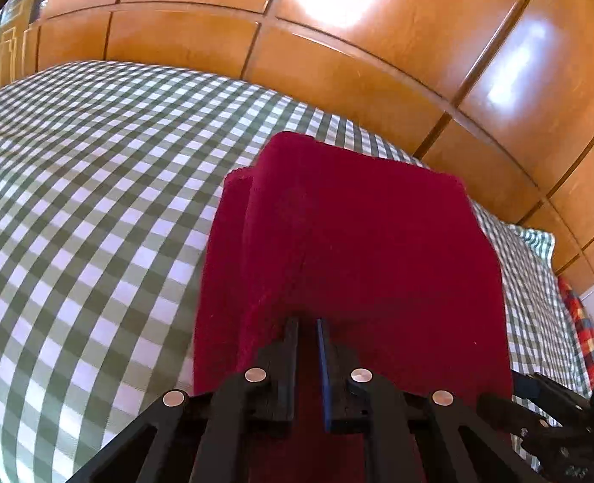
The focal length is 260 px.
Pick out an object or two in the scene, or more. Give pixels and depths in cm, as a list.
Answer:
- red cloth (348, 249): 16.1 cm
- bed sheet (92, 198): 16.6 cm
- wardrobe panels (348, 61): 40.3 cm

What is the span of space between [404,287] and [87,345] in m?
0.197

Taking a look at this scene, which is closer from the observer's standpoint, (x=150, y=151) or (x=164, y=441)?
(x=164, y=441)

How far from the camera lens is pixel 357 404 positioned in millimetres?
67

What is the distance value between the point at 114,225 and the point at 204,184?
87 millimetres

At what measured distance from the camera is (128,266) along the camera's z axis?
14.7 centimetres

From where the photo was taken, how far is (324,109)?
48.0cm

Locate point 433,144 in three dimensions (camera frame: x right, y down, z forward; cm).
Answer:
(28.4, -21.1, 47.9)

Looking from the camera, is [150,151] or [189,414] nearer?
[189,414]

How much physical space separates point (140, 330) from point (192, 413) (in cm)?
8.4

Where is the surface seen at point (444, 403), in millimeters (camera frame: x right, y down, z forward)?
(44, 47, 58)

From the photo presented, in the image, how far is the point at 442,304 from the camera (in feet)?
0.508

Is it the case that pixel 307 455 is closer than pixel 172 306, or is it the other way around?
pixel 307 455

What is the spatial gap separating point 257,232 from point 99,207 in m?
0.134

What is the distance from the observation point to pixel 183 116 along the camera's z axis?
0.280 meters

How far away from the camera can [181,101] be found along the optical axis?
300mm

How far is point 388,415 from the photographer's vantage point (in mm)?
56

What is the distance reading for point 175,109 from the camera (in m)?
0.284
